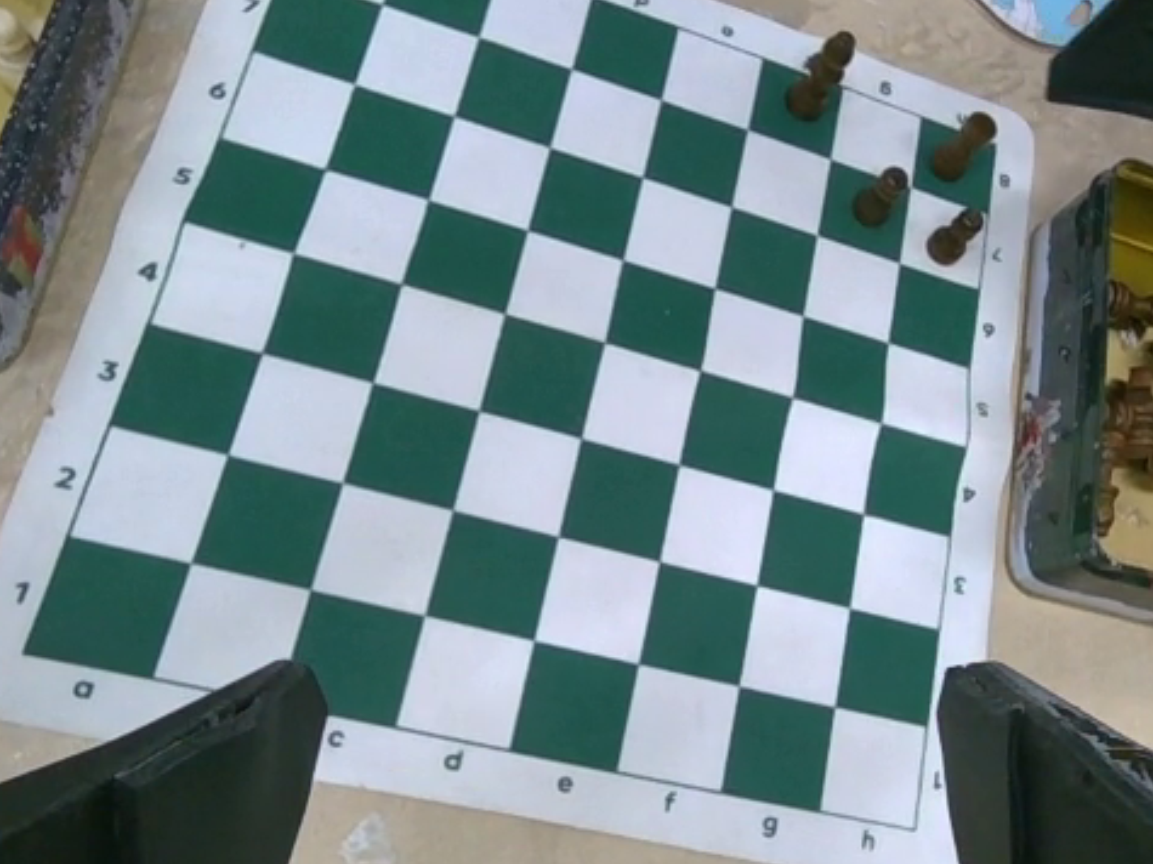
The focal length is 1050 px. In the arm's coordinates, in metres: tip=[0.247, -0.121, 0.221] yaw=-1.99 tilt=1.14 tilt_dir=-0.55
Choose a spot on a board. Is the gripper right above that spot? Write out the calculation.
Board: pixel (527, 428)
Spot straight below the gripper: (496, 763)
Gap right in the image ≈ 0.004 m
Gap up in the image ≈ 0.114 m
Image right, in the arm's axes = (cos(yaw), sin(yaw)) = (cos(-1.99), sin(-1.99)) = (-0.407, -0.913)
Image up, in the arm's axes = (-sin(yaw), cos(yaw)) = (0.913, -0.407)
Move = gap right × image right + gap up × image up = 0.004 × (-0.407, -0.913) + 0.114 × (0.913, -0.407) = (0.102, -0.050) m
Target = tip + move = (0.247, -0.121) + (0.102, -0.050) = (0.349, -0.171) m
Distance to move = √(0.102² + (-0.050)²) = 0.114 m
Lined up (within 0.02 m)? 0.114 ≥ 0.02, so no
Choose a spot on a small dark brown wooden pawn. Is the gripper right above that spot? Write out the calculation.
Small dark brown wooden pawn: pixel (979, 129)
Spot straight below the gripper: (496, 763)
Gap right in the image ≈ 0.173 m
Gap up in the image ≈ 0.250 m
Image right, in the arm's axes = (cos(yaw), sin(yaw)) = (cos(-1.99), sin(-1.99)) = (-0.407, -0.913)
Image up, in the arm's axes = (-sin(yaw), cos(yaw)) = (0.913, -0.407)
Move = gap right × image right + gap up × image up = 0.173 × (-0.407, -0.913) + 0.250 × (0.913, -0.407) = (0.158, -0.260) m
Target = tip + move = (0.247, -0.121) + (0.158, -0.260) = (0.405, -0.381) m
Distance to move = √(0.158² + (-0.260)²) = 0.304 m
Lined up (within 0.02 m)? 0.304 ≥ 0.02, so no
